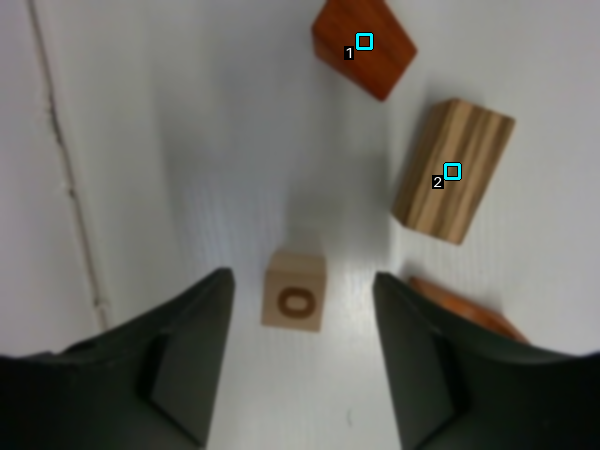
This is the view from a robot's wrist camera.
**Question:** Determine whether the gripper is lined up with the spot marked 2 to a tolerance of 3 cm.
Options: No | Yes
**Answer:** No

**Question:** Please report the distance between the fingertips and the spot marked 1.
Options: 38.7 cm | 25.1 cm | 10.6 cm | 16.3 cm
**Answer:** 10.6 cm

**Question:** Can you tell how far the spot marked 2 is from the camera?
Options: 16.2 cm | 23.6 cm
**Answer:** 16.2 cm

